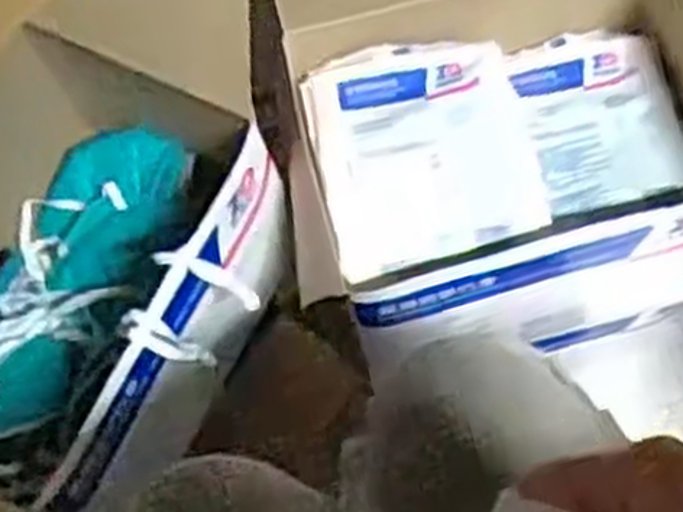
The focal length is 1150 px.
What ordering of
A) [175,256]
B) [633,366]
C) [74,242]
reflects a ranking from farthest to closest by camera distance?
1. [633,366]
2. [74,242]
3. [175,256]

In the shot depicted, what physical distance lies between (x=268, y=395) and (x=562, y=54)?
0.322 meters

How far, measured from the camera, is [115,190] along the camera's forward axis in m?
0.824

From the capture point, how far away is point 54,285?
821 millimetres

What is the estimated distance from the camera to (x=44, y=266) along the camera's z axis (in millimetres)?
844

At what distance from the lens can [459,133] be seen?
0.735 m

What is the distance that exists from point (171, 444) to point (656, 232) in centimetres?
37.1

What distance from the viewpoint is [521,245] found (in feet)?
2.320

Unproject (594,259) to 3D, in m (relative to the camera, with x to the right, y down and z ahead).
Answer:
(0.157, 0.002, 0.706)

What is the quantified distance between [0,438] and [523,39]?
0.449 m

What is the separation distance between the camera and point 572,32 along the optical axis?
0.804 m

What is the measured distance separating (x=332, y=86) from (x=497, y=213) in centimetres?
14.3

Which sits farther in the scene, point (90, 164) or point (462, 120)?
point (90, 164)

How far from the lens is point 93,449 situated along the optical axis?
66.6 cm

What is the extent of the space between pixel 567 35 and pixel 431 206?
0.181 m

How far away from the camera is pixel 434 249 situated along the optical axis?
71.6 cm

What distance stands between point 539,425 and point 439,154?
0.834 ft

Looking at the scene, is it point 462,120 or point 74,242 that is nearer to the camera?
point 462,120

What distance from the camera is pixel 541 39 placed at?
0.813 metres

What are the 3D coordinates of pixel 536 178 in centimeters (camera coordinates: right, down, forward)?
(12.6, -5.0, 73.8)

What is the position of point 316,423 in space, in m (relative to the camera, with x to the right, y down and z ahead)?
(-0.018, 0.123, 0.845)

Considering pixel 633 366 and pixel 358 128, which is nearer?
pixel 358 128

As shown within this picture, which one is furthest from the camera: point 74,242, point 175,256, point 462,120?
point 74,242
